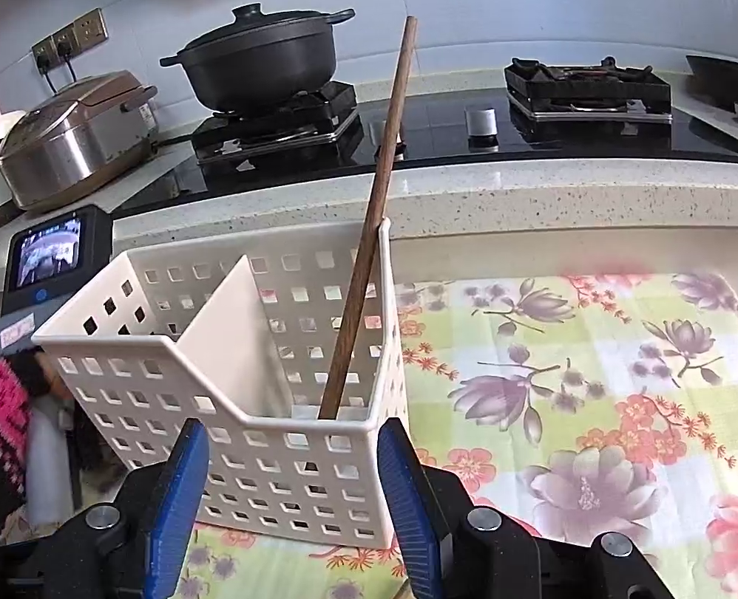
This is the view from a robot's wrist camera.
What's the 3D distance the point at <444, 9> to the point at <483, 279>? Measure in mm. Tell me briefly. Best guess: 652 mm.
Depth reading at the solid divider at pixel <229, 335>? Measure in mm. Tell me briefly. I'd estimate 197 mm.
How far away from the viewer does the point at <364, 548> sit? Measure in mm. Tell me briefly. Approximately 217 mm.
depth of the point at <333, 214>
Measure in mm. Tell me briefly. The point at <333, 214> sits about 386 mm away.
Looking at this photo, what's the depth of the point at <444, 9>? Measure in mm. Tell me briefly. Roughly 764 mm from the viewpoint.
If I'm looking through this camera, how far away is the point at <483, 279>? Measure in mm. Tell me briefly. 419 mm.
Estimate how far from the lens the point at <205, 218> is. Measure in mm. Tell me briefly. It's roughly 418 mm from the lens.
In this picture, how far from the camera is the point at <228, 311>? Measure in mm. Tell me briefly. The point at <228, 311> sits about 198 mm away.
